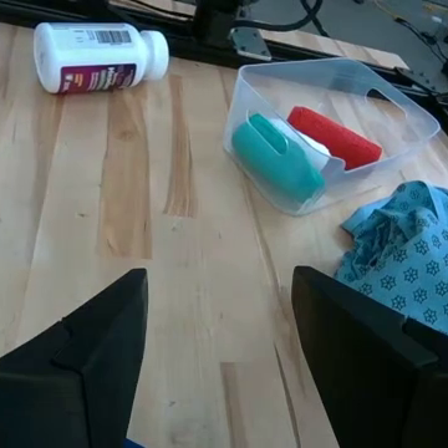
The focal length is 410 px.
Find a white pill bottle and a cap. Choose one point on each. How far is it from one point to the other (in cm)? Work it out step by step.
White pill bottle: at (95, 56), depth ≈ 39.7 cm
Cap: at (152, 36), depth ≈ 43.8 cm
Difference across the image ≈ 6.5 cm
Depth difference = 43.8 − 39.7 = 4.1 cm
Distance = √(difference across the image² + depth difference²) = √(6.5² + 4.1²) = 7.7 cm
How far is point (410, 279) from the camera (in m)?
0.275
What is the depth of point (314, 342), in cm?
9.3
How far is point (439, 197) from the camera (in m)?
0.403
